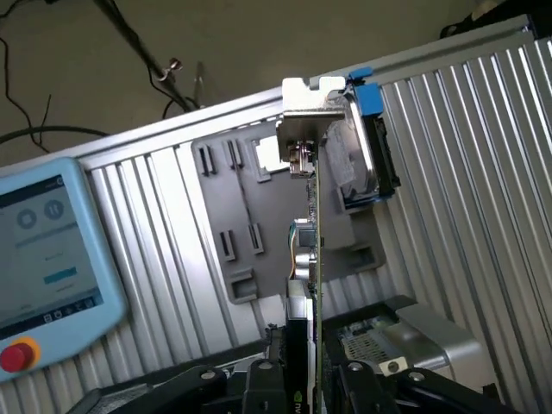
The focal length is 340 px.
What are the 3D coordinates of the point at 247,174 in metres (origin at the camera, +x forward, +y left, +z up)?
(0.438, 0.036, 0.047)

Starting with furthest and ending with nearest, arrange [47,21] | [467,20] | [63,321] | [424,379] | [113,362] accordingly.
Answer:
[47,21], [467,20], [113,362], [63,321], [424,379]

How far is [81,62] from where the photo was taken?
1295 mm

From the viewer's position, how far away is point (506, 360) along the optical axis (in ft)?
1.456

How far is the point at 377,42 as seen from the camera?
1287 mm

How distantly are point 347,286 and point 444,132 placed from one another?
24.4 cm

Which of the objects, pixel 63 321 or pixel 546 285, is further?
pixel 546 285

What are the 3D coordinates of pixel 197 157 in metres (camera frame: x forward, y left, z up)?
(0.415, 0.094, 0.066)

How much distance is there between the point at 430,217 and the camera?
0.447 meters

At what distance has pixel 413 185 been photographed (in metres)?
0.448

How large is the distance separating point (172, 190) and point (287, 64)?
1.004 m

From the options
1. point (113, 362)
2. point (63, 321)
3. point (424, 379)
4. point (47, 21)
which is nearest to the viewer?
point (424, 379)

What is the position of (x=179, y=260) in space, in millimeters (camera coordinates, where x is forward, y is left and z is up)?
(440, 124, -64)

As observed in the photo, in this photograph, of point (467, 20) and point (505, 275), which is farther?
point (467, 20)

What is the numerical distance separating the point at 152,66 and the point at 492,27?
510mm

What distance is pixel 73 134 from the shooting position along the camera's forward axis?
4.180 feet

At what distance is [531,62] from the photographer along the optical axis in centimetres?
45.9

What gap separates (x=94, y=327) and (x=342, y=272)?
1.009 ft

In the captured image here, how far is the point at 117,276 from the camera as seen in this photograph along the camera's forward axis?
41.0 centimetres

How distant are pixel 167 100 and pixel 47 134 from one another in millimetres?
475

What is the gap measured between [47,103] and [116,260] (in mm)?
1178

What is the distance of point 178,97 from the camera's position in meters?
0.698

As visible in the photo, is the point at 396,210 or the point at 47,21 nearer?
the point at 396,210
